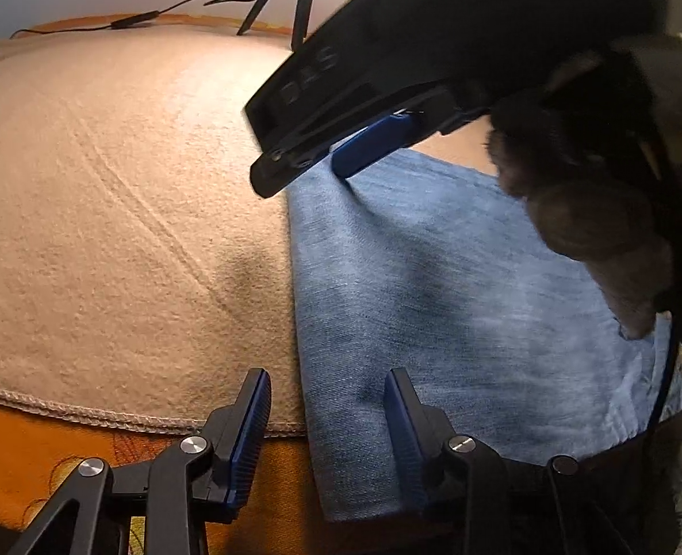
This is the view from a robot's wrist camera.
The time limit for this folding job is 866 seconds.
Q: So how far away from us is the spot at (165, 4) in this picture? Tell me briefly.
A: Maybe 377 millimetres.
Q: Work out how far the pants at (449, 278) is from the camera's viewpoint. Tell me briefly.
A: 187 millimetres from the camera.
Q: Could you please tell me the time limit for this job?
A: The time limit is 866 seconds.
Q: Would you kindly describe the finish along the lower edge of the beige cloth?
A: A stitched border
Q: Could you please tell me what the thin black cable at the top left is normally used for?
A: Carrying electricity
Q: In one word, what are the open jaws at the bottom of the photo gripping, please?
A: Nothing
